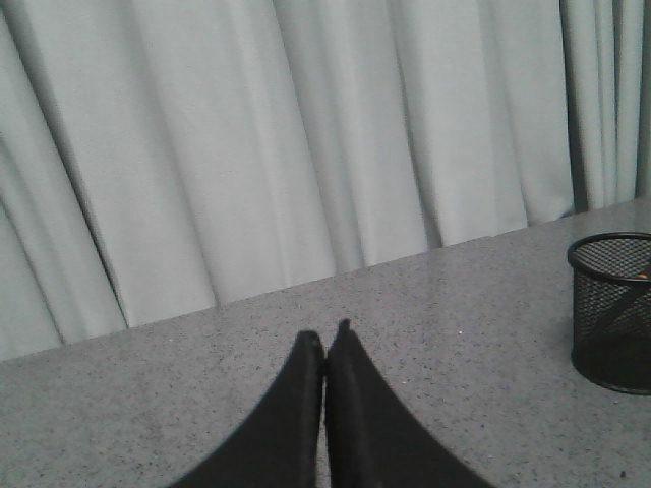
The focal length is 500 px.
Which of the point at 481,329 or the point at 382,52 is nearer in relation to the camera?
the point at 481,329

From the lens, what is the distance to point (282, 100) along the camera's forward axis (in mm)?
560

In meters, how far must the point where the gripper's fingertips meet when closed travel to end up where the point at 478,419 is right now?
0.307

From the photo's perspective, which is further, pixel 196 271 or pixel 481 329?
pixel 196 271

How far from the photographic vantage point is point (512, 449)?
1.136ft

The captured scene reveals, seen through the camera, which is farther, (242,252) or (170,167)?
(242,252)

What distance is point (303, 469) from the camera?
63 millimetres

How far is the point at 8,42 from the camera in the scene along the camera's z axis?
18.82 inches

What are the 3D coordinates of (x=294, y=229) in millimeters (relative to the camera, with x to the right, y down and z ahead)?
(-39, 6, 610)

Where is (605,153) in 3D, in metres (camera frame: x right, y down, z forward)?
(0.403, -0.102, 0.730)

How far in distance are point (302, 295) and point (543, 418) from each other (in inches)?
12.25

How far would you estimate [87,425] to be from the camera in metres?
0.438

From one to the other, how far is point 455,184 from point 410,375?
308 mm

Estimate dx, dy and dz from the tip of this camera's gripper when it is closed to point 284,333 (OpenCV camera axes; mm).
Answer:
(-44, 84, 418)

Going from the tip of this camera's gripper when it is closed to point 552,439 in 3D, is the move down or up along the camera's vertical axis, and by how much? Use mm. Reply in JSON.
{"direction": "down", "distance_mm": 116}

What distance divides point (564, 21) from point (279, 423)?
0.754 m

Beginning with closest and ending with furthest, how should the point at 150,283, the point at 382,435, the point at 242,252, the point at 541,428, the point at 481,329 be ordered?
the point at 382,435 → the point at 541,428 → the point at 481,329 → the point at 150,283 → the point at 242,252

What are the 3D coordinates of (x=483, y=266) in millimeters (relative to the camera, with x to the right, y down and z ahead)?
(192, 52, 615)

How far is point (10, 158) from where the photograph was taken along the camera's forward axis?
0.511m

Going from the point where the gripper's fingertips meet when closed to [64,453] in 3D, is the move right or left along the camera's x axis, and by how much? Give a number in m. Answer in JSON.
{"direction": "left", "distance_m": 0.211}

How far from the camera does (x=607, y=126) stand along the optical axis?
72.2cm

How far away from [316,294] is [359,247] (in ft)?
0.319

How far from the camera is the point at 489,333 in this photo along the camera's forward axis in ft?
1.572

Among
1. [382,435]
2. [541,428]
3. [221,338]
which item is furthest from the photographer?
[221,338]

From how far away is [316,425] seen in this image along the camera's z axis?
0.250 ft

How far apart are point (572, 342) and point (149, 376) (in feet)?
1.305

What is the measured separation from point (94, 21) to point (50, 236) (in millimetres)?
226
